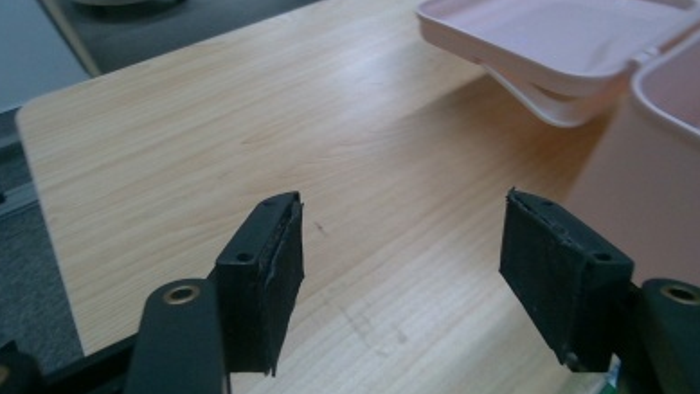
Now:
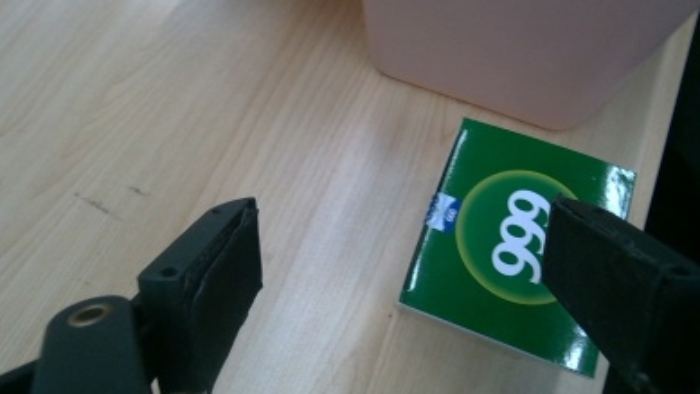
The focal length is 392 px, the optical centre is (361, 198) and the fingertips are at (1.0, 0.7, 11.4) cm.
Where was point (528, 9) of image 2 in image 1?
out of view
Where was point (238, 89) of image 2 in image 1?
[432, 192]
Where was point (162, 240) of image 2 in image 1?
[324, 275]
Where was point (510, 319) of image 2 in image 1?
out of view
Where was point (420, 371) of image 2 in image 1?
out of view
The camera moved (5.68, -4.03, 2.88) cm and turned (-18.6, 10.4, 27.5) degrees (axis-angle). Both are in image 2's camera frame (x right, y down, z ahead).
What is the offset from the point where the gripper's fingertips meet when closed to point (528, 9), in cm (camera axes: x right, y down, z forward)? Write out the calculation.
Same point in image 1: out of view, so can't triangulate
Depth ≈ 17.3 cm
Right of the camera = (x − centre x) × depth ÷ focal length = (528 − 361) × 17.3 ÷ 392 = 7.4 cm
Down from the camera = (y − centre y) × depth ÷ focal length = (9 − 198) × 17.3 ÷ 392 = -8.3 cm
Offset = (right, down, depth) − fingertips = (7.4, -8.3, 17.3) − (1.0, 0.7, 11.4) = (6.4, -9.0, 5.9) cm
Would closing now pinch that exact spot? no
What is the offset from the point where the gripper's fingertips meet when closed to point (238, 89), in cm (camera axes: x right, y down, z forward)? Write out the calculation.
Same point in image 1: (432, 192)
Lens distortion: small
Without the rotation = (432, 192) rotated by (18.6, -10.4, -27.5) degrees = (322, 48)
Disparity in x = 322 − 238 = 84 px
Pixels from centre = 322 − 361 = -39 px
Depth = (focal length × move right − pixels from centre × move ahead) ÷ disparity = (392 × 5.68 − (-39) × 2.88) ÷ 84 = (2226.56 − (-112.32)) ÷ 84 = 2338.88 ÷ 84 = 27.8 cm
Right of the camera = (x − centre x) × depth ÷ focal length = (238 − 361) × 27.8 ÷ 392 = -8.7 cm
Down from the camera = (y − centre y) × depth ÷ focal length = (89 − 198) × 27.8 ÷ 392 = -7.7 cm
Offset = (right, down, depth) − fingertips = (-8.7, -7.7, 27.8) − (1.0, 0.7, 11.4) = (-9.7, -8.4, 16.4) cm
Would closing now pinch that exact spot? no
